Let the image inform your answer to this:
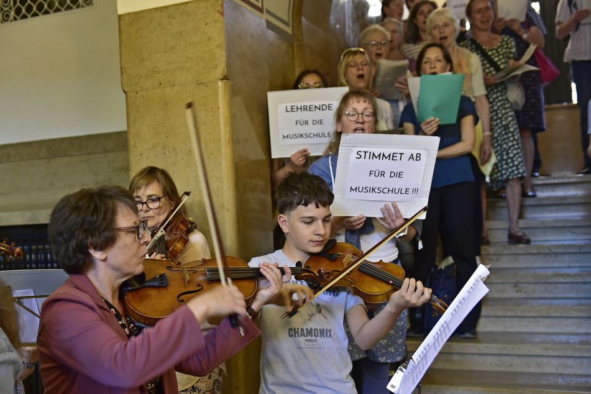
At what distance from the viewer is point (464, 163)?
3.53 meters

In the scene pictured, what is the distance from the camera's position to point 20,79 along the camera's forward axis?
15.9 feet

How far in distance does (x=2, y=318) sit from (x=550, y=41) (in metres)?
8.54

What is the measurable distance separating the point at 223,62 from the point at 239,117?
0.30m

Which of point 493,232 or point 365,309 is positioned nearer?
point 365,309

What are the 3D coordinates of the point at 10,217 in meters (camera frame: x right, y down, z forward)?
(-2.09, 0.15, 4.42)

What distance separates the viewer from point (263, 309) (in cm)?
233

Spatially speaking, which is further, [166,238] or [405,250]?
[405,250]

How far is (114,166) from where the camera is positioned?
14.8ft

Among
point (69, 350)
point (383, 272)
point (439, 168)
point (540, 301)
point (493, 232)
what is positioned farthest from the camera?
point (493, 232)

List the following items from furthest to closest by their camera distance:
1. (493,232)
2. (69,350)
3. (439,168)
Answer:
(493,232) → (439,168) → (69,350)

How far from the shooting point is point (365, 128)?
2926 millimetres

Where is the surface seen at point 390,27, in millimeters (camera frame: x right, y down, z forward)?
(784, -1396, 4957)

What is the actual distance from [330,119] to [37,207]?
98.1 inches

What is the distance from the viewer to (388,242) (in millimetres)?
2850

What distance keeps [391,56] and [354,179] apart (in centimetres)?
244

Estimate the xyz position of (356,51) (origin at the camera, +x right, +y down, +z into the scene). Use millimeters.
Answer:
(377, -902, 3725)

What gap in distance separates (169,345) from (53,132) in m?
3.75

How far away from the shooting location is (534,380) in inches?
137

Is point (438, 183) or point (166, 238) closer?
point (166, 238)

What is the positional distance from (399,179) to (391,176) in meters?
0.04

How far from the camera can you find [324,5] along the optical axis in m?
4.56

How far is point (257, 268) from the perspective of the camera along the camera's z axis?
2.08 metres
